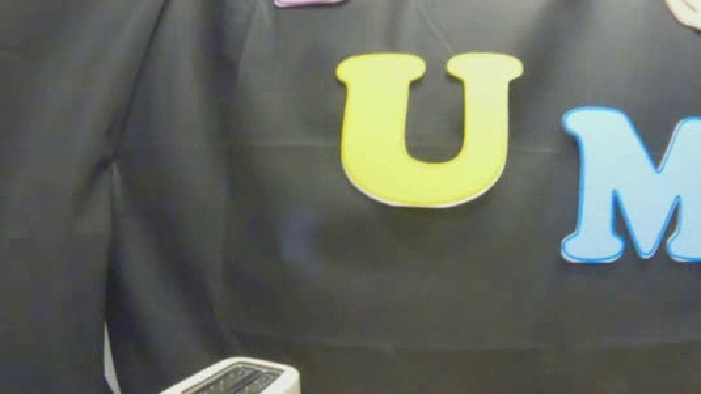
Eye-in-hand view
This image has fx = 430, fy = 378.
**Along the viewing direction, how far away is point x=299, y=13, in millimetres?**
852

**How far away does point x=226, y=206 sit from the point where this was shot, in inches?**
32.6

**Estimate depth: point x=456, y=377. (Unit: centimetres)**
69.0

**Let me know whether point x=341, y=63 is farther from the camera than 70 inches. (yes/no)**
No.

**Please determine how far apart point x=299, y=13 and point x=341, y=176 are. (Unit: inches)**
17.3

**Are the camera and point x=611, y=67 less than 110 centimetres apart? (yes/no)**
Yes.

